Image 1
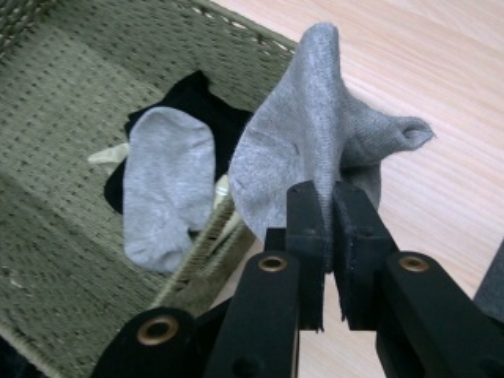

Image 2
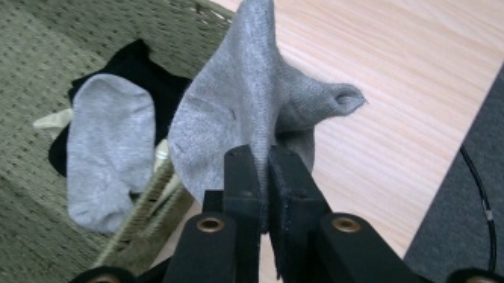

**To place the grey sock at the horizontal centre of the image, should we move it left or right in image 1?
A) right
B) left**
A

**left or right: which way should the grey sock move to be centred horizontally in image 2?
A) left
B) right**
B

